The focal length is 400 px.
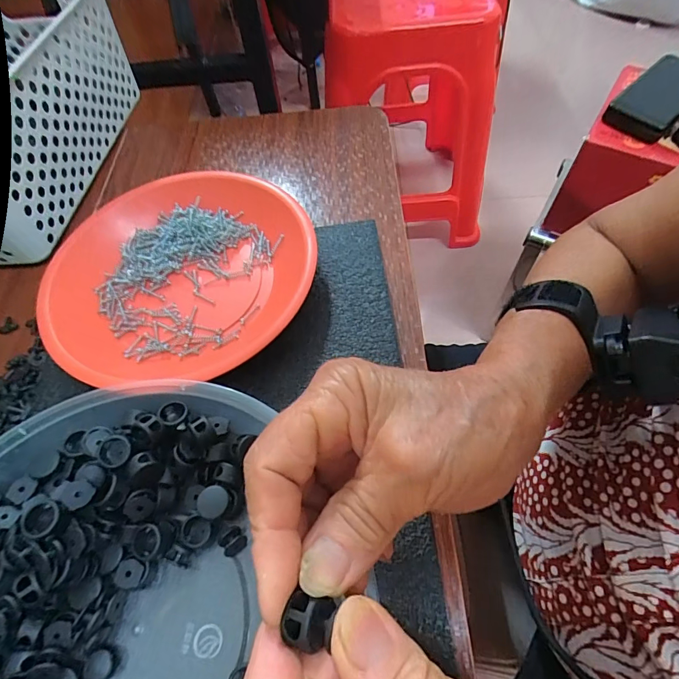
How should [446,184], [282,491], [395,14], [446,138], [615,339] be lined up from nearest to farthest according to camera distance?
[282,491], [615,339], [395,14], [446,138], [446,184]

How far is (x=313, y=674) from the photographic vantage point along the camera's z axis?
4.79 inches

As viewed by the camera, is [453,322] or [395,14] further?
[453,322]

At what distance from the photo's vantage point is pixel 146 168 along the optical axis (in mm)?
411

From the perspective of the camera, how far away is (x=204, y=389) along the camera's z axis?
0.230 m

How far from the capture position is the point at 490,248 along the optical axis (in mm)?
967

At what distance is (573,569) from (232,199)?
36.2 cm

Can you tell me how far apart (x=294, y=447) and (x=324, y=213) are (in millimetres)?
286

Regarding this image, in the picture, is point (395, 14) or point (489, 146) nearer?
point (395, 14)

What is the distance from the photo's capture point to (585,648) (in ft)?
0.799

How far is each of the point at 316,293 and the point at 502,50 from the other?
43.12 inches

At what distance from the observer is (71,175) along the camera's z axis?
1.181ft

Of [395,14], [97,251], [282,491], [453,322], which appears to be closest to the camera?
[282,491]

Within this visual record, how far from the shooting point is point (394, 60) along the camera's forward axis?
648 millimetres

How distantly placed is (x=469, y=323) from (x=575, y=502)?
665 millimetres

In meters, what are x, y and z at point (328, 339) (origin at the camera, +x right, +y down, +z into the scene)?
(-0.008, 0.000, 0.277)

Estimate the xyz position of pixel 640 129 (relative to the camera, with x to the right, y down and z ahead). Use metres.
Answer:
(0.362, -0.253, 0.484)

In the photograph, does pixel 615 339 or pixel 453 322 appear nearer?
pixel 615 339

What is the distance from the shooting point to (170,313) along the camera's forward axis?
293 mm

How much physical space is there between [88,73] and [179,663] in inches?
18.37

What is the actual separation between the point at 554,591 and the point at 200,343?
289 millimetres

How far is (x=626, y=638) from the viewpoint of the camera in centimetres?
21.9

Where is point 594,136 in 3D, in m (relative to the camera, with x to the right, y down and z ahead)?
(0.313, -0.249, 0.492)
